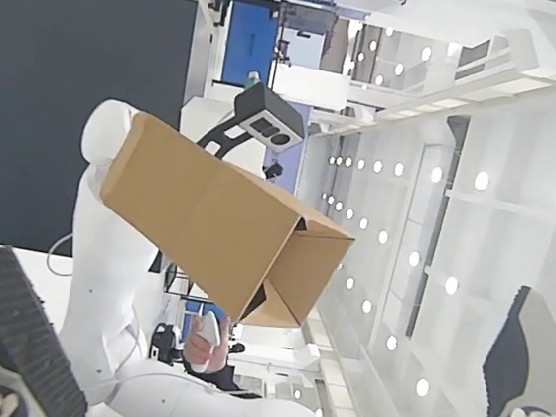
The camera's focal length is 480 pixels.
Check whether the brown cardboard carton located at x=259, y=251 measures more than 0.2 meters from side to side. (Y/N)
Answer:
N.
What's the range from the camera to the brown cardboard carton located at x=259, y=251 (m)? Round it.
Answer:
0.30 meters.
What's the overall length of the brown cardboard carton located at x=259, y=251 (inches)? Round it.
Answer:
8 inches.
